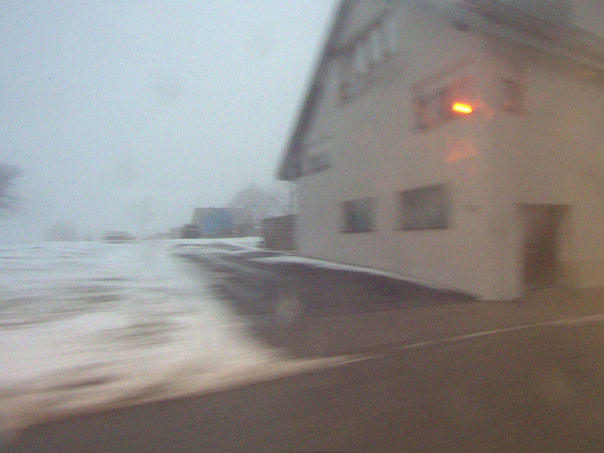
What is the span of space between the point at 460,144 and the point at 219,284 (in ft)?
22.4

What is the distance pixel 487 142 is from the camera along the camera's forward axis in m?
8.07

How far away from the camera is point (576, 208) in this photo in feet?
31.2

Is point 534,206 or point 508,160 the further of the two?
point 534,206

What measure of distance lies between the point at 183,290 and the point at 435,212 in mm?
6592

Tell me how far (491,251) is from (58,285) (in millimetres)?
8823

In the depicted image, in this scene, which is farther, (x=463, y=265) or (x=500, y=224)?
(x=463, y=265)

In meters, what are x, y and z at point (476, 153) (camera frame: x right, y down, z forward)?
(3.98, -1.59, 8.26)

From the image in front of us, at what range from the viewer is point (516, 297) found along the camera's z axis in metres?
8.22

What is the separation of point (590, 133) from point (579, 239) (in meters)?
2.92

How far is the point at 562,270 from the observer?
9.61 metres

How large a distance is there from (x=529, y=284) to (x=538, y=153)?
3190mm

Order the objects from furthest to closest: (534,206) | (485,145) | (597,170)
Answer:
(597,170) > (534,206) > (485,145)

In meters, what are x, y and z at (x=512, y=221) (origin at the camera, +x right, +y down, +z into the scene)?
(4.88, -0.11, 8.31)

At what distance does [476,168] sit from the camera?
825 centimetres

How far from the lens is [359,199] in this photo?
42.5 feet

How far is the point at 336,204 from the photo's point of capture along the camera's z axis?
14278 mm

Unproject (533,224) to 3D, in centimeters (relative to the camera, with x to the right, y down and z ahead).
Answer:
(607, -4, 939)

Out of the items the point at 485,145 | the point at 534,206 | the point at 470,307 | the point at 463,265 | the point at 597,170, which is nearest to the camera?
the point at 470,307

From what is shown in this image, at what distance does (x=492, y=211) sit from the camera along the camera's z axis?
8046mm

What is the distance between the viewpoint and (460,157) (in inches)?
342

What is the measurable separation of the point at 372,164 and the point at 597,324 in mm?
7475

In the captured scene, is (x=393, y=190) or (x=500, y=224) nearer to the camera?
(x=500, y=224)
